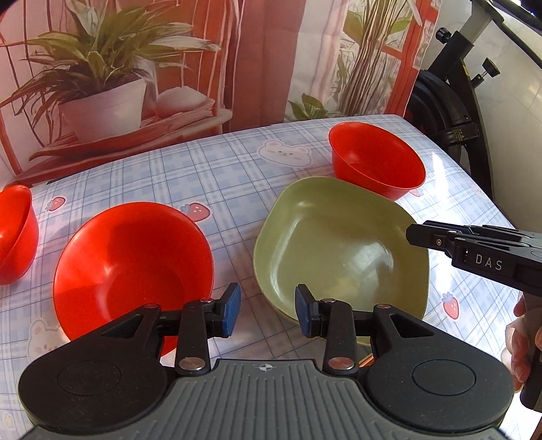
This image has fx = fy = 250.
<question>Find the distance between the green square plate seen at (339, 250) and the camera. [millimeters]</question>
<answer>223 millimeters</answer>
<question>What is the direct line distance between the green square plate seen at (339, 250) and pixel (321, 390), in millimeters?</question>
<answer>183 millimeters</answer>
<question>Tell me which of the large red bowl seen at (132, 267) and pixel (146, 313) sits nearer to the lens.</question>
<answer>Pixel (146, 313)</answer>
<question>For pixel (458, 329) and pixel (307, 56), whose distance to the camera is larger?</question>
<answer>Pixel (307, 56)</answer>
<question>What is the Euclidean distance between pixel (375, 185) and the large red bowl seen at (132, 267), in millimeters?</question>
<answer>227 millimeters</answer>
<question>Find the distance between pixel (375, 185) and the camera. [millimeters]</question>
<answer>221 millimeters</answer>
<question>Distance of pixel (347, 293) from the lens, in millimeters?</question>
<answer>201 millimeters</answer>
